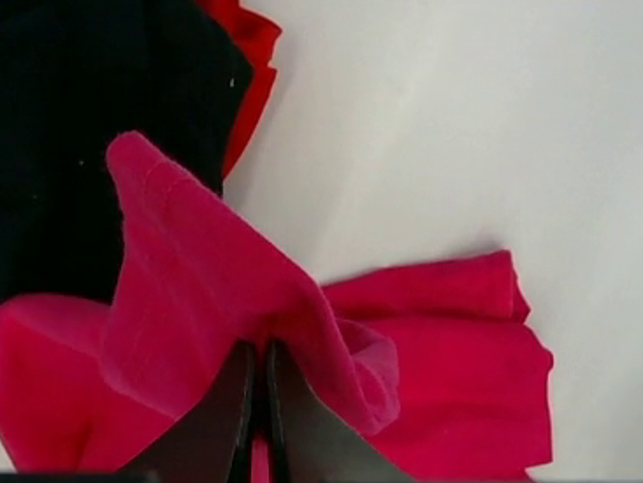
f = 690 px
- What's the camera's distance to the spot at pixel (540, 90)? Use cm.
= 48.6
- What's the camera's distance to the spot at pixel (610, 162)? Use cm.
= 49.1
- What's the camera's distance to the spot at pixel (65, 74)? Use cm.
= 33.4
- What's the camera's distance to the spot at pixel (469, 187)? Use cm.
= 47.6
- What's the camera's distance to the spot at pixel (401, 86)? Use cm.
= 47.2
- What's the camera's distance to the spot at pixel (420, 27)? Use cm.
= 47.5
